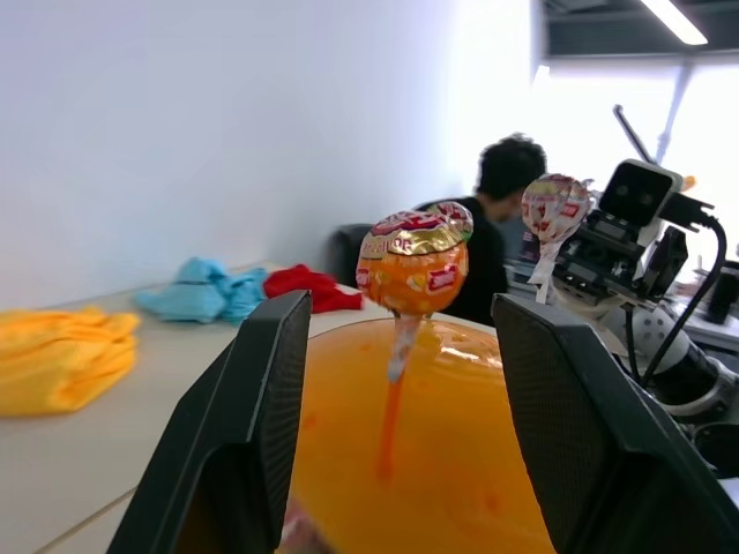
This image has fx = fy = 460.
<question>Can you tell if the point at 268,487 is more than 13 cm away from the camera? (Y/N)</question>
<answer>N</answer>
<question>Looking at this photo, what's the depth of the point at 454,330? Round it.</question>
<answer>around 19 cm</answer>
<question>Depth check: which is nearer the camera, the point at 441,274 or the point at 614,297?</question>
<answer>the point at 441,274</answer>
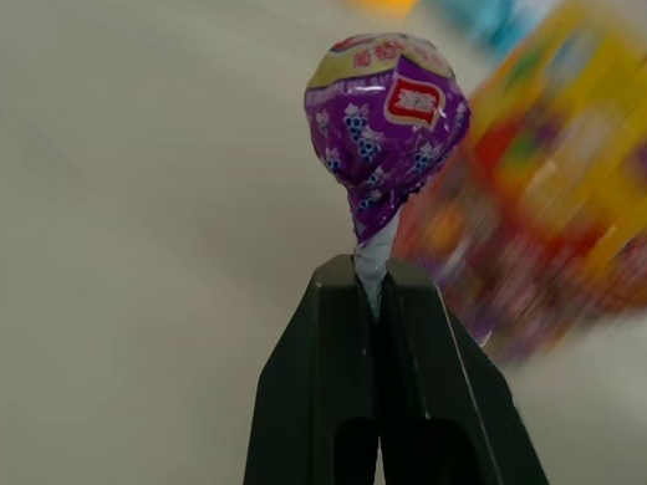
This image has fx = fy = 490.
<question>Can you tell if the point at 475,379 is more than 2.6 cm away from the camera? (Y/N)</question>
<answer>Y</answer>
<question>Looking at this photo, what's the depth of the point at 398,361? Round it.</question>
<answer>around 7 cm</answer>
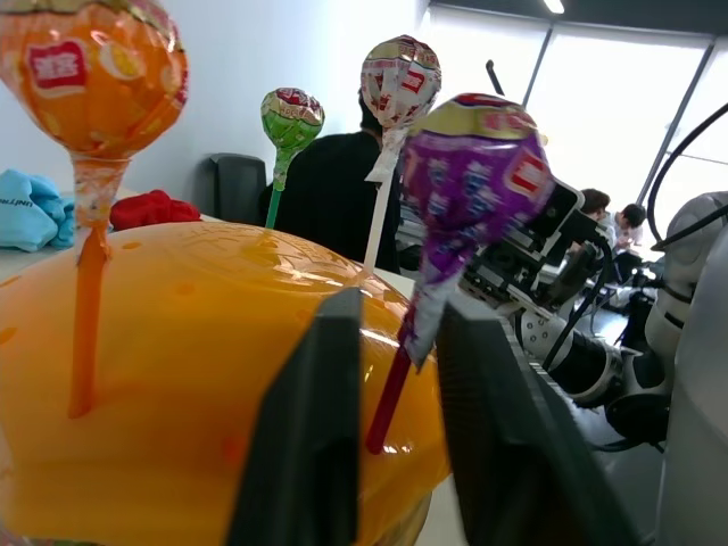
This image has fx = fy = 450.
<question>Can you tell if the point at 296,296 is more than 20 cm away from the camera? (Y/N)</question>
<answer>N</answer>
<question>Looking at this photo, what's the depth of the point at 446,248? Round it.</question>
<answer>around 8 cm</answer>
